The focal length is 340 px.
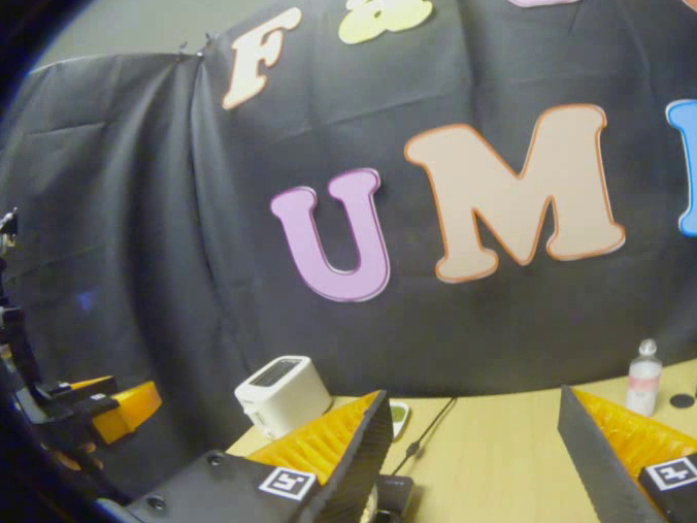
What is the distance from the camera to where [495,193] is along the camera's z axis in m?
0.50

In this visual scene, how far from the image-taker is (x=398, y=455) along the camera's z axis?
511mm

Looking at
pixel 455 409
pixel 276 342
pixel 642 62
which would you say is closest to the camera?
pixel 642 62

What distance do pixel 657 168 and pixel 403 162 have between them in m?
0.46

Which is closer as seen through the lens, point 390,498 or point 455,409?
point 390,498

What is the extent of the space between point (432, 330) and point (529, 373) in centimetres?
23.2

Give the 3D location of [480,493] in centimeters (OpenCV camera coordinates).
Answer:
(15.2, 39.7, 35.0)

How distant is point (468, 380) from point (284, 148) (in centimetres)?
69.1

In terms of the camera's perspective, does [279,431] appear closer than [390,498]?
No

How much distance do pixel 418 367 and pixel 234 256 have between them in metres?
0.53

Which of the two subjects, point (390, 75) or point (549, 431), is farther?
point (390, 75)

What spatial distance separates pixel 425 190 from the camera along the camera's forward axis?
0.56m

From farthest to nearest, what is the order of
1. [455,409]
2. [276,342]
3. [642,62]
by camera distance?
[276,342]
[455,409]
[642,62]

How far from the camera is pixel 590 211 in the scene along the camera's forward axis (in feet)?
1.41

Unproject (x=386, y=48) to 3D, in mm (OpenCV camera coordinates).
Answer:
(28, -460, 517)

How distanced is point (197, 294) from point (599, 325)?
97.4 cm

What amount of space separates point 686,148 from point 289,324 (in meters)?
0.95

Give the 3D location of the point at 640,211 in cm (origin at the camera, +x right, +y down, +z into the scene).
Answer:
(47.4, -10.0, 38.3)

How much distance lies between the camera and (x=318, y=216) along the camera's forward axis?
676 mm

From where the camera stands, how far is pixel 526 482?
0.34 meters

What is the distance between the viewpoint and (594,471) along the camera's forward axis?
64mm

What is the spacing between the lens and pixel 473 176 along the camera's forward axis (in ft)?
1.67

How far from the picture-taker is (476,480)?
38.3 centimetres
